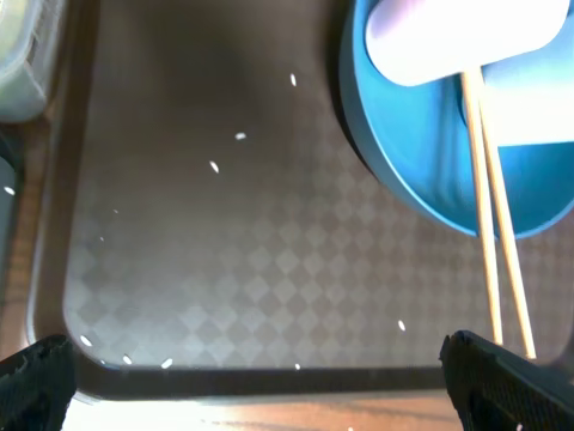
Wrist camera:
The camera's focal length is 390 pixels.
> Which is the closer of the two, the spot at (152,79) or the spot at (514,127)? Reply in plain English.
The nearer one is the spot at (152,79).
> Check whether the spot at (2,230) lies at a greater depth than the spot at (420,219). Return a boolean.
False
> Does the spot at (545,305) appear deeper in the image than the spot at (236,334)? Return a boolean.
True
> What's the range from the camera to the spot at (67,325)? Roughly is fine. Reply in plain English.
Depth: 0.19 meters.
